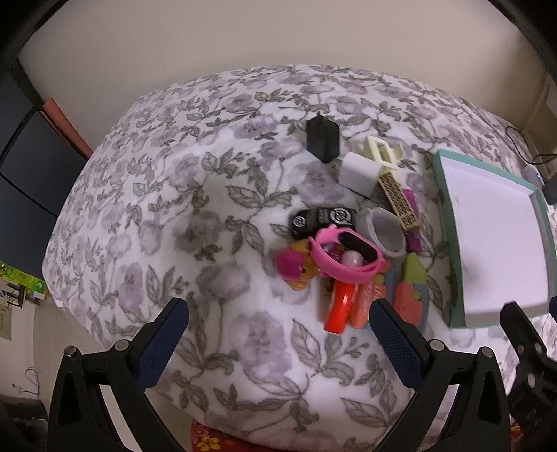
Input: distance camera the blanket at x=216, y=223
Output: Around 25.8 centimetres
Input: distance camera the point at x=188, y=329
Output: Around 21.1 centimetres
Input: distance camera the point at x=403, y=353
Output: Around 6.9 centimetres
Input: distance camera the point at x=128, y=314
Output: Around 22.9 centimetres
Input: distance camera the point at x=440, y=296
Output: Around 17.9 centimetres
